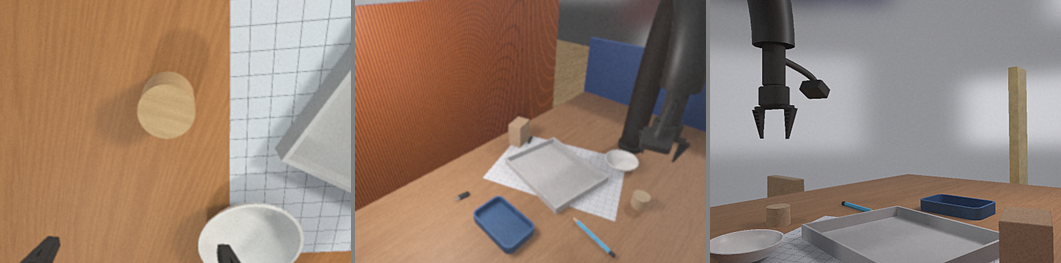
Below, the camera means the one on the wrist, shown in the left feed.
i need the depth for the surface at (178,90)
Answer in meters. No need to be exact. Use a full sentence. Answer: Along the camera's viewing axis, the surface at (178,90) is 0.23m out.
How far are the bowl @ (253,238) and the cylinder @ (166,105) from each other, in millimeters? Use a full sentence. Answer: The actual distance between the bowl @ (253,238) and the cylinder @ (166,105) is close to 189mm.
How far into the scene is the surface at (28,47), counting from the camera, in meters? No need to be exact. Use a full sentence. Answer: Looking through the camera, the surface at (28,47) is about 0.26m away.
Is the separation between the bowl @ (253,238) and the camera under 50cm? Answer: Yep
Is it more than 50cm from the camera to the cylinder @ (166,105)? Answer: Nope
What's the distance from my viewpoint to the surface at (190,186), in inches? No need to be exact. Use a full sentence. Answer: Along the camera's viewing axis, the surface at (190,186) is 12in out.
